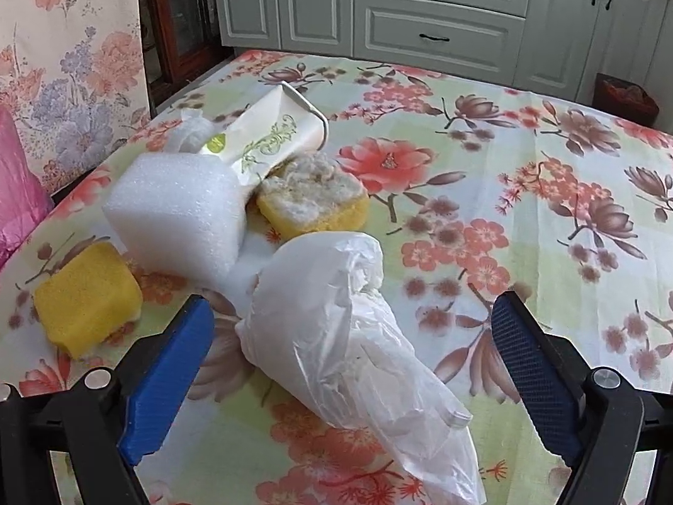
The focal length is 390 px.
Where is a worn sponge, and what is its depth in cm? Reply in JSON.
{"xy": [314, 203], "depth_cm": 23.4}
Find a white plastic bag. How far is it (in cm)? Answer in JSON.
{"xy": [352, 336], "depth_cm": 13.9}
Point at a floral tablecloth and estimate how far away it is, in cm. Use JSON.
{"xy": [572, 222], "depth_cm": 25.6}
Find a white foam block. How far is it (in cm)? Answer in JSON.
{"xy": [182, 216], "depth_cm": 18.1}
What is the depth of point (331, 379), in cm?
13.7
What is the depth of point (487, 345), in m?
0.190
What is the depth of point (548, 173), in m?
0.298
